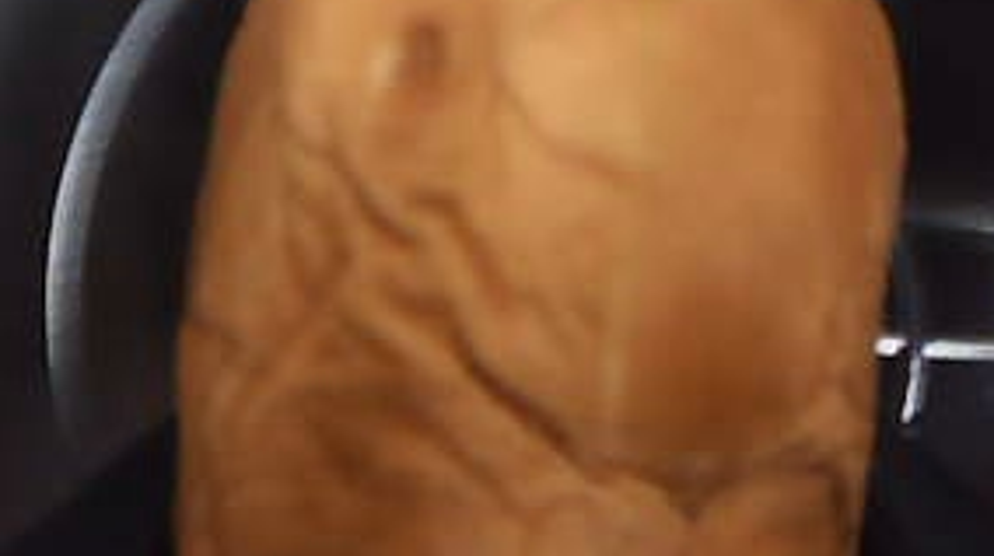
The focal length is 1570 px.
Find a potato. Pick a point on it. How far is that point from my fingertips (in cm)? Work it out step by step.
Where the fingertips would meet: pixel (513, 432), depth ≈ 12.3 cm
Potato: pixel (554, 190), depth ≈ 9.0 cm
Ahead = object depth − fingertip depth = 9.0 − 12.3 = -3.3 cm
Right of the fingertips ≈ 0.2 cm
Down from the fingertips ≈ -2.2 cm
Total distance = √(ahead² + right² + down²) = √((-3.3)² + 0.2² + (-2.2)²) = 4.0 cm
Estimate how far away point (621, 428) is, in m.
0.088
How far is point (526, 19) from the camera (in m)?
0.093
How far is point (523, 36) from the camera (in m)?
0.092
